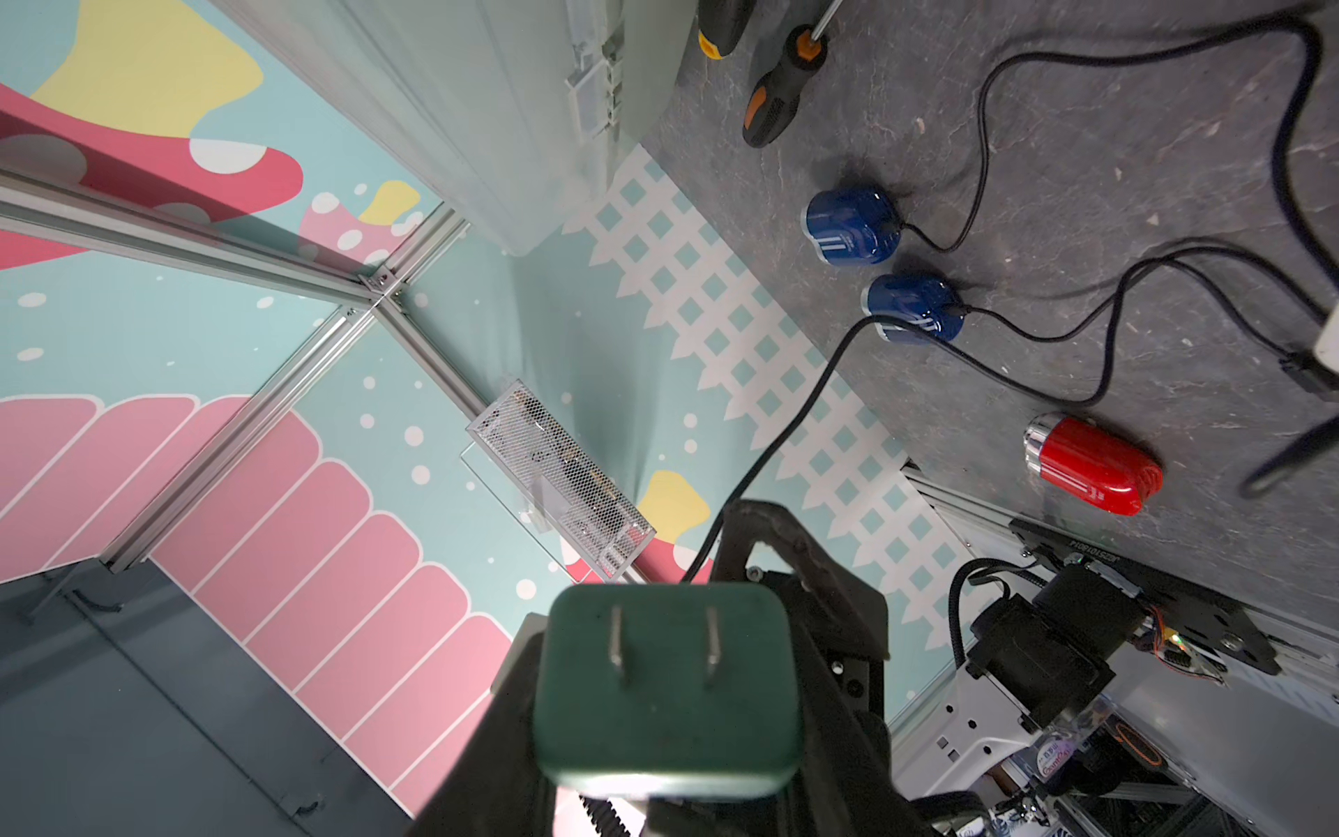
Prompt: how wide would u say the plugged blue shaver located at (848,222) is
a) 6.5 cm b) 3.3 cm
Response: a

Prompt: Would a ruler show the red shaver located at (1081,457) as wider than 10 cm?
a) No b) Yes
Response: a

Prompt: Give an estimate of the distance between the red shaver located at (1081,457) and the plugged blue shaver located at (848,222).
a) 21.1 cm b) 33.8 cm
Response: a

